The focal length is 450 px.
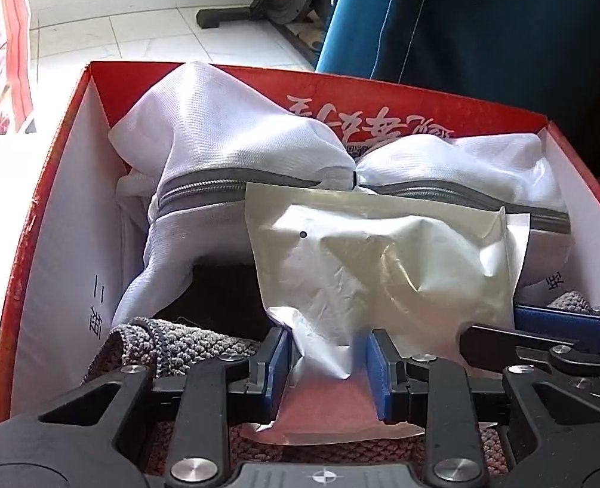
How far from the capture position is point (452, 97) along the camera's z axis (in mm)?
259

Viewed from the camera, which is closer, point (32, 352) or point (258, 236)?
point (32, 352)

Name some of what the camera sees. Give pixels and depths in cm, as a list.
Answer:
- silvery plastic packet [381, 266]: 16.6 cm
- open red box [34, 236]: 14.0 cm

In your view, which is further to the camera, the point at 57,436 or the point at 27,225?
the point at 27,225

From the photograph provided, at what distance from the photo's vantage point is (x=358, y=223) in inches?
6.75

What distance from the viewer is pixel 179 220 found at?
0.552 ft

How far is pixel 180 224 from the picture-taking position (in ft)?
0.553

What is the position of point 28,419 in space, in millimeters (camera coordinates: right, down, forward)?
(-52, 33, 69)

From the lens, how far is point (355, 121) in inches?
10.25

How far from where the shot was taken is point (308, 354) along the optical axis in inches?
5.86

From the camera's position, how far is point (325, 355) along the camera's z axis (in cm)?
15.0

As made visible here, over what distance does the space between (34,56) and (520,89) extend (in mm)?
1616

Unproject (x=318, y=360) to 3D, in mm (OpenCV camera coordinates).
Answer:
(6, 40, 149)

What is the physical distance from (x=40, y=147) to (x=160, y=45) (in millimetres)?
1328

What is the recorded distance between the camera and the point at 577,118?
415 millimetres

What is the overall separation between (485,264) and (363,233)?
6.0 cm

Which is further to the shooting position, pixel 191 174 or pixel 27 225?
pixel 191 174

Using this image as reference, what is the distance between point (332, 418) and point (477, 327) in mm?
72
